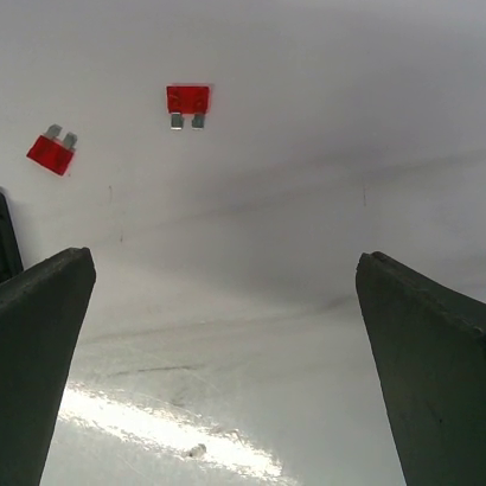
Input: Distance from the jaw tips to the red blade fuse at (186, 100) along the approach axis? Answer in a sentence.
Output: The gripper's remaining advance to be level with the red blade fuse at (186, 100) is 87 mm.
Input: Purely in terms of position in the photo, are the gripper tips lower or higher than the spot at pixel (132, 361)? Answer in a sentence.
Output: In the photo, the gripper tips appear higher than the spot at pixel (132, 361).
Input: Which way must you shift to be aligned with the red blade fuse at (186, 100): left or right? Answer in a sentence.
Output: The red blade fuse at (186, 100) is positioned to the gripper's left.
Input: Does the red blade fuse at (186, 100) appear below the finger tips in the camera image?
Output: No.
